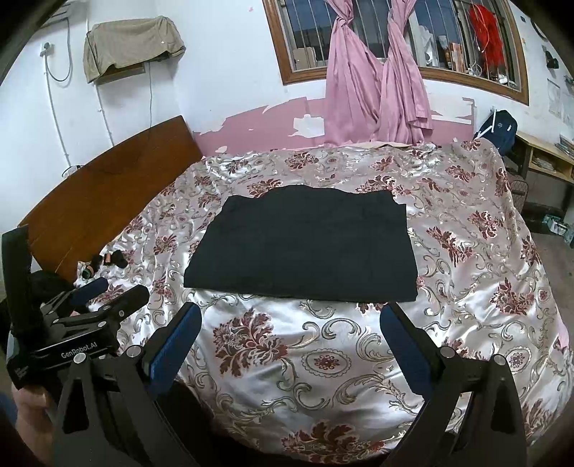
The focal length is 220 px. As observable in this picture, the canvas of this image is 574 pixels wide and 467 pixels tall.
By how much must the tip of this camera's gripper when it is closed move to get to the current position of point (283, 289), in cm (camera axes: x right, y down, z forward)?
(-1.1, 5.8, 31.0)

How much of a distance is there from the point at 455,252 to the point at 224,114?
1.672 meters

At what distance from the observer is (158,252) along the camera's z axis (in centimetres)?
85.5

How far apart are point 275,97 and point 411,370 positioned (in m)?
1.580

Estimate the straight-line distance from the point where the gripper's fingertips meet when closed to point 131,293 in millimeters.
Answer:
134

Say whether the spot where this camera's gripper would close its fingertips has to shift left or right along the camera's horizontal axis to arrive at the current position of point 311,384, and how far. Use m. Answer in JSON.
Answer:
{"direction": "right", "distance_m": 0.037}

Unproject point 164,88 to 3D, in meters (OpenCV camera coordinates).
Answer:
(-0.985, -1.223, 1.216)

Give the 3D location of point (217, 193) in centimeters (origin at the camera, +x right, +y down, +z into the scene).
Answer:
(-40.6, -28.3, 119.1)

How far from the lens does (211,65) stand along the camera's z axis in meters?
1.157

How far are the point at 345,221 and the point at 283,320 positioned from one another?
9.86 inches

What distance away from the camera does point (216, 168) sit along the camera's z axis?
1417 millimetres

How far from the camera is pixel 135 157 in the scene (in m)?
1.099

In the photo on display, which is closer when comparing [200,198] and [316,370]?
[316,370]

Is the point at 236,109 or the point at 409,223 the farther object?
the point at 236,109

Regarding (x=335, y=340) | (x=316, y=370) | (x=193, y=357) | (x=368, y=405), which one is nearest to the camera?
(x=368, y=405)

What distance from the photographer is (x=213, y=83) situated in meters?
1.260

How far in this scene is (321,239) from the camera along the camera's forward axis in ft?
1.479

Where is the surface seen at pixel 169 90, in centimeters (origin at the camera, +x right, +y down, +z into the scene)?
(-96.5, -123.1, 127.6)

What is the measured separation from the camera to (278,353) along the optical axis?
1.253 feet

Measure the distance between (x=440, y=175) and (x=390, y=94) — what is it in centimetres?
57.0

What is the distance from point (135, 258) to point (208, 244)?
0.607 metres

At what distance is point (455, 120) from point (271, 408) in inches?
65.43

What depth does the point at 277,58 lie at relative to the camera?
3.460 feet

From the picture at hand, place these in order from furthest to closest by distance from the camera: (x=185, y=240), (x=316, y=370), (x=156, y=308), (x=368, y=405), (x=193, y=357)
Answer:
1. (x=185, y=240)
2. (x=156, y=308)
3. (x=193, y=357)
4. (x=316, y=370)
5. (x=368, y=405)

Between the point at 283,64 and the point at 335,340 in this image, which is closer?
the point at 335,340

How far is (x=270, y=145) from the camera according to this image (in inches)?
59.56

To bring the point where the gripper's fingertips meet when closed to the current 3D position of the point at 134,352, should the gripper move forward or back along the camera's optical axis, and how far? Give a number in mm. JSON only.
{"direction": "back", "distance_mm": 62}
